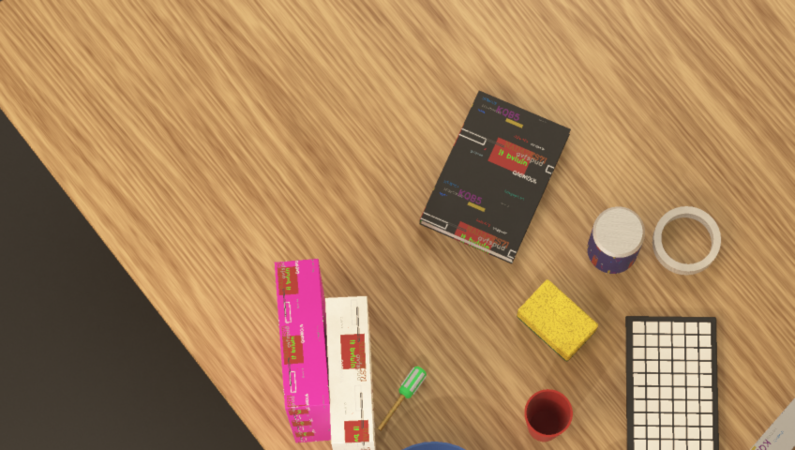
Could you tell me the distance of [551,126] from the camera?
10.787 feet

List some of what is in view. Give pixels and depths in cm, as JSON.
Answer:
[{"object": "can", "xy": [615, 240], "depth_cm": 315.9}, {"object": "sponge", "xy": [557, 320], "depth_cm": 320.3}]

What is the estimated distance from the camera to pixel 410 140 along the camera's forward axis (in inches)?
130.38

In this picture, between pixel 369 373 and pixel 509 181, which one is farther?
pixel 509 181

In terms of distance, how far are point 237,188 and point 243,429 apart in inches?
26.19

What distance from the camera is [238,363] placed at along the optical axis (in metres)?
3.229

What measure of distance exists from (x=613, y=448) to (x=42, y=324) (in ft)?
3.771

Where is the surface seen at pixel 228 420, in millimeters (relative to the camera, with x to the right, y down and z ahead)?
(-289, 333, 3827)

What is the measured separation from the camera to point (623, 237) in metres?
3.160

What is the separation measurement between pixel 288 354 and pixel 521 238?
18.67 inches

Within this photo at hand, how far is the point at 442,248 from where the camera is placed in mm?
3270

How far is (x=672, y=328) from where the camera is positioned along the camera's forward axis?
3.225 m

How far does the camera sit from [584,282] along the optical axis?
128.23 inches

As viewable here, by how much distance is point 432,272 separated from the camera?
3.262m

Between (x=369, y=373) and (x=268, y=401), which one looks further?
(x=268, y=401)

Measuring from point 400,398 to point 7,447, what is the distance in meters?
0.918

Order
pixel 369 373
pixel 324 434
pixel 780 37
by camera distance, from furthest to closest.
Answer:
pixel 780 37 → pixel 324 434 → pixel 369 373

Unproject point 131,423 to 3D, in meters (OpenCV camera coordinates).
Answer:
(-0.453, 0.338, 3.827)
